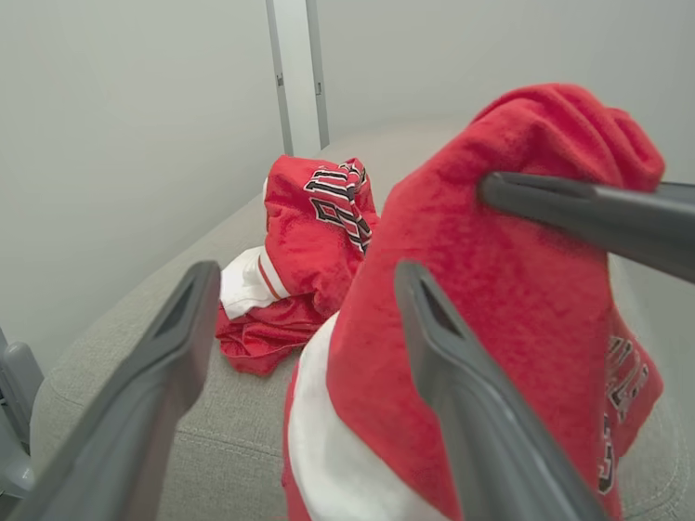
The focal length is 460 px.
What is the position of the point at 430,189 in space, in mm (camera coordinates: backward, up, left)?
(-140, 22, -25)

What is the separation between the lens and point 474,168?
138mm

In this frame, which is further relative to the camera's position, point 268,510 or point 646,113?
point 646,113

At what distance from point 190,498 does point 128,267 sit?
617 millimetres

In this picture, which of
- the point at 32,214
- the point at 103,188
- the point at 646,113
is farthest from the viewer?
the point at 646,113

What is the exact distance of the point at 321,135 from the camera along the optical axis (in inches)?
54.82

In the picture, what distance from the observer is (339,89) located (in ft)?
4.239

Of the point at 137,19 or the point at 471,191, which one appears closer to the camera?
the point at 471,191

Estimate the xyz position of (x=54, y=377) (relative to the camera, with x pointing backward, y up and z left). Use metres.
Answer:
(-0.416, -0.112, 0.277)

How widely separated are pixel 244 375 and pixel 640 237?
303mm

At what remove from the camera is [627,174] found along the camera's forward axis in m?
0.133

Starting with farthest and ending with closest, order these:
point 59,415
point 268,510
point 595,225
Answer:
point 59,415, point 268,510, point 595,225

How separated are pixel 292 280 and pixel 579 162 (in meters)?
0.249

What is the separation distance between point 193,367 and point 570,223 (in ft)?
0.339

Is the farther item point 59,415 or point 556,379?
point 59,415

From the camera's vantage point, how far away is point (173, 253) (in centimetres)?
97.4

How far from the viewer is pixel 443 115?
48.03 inches

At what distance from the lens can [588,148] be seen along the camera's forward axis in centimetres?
13.2

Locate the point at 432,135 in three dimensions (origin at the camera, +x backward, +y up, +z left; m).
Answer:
(-0.982, 0.271, -0.184)

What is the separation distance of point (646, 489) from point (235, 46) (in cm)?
120.3

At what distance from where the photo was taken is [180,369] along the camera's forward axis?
0.078m

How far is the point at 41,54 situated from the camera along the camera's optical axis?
0.629m

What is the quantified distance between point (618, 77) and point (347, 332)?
1252 millimetres
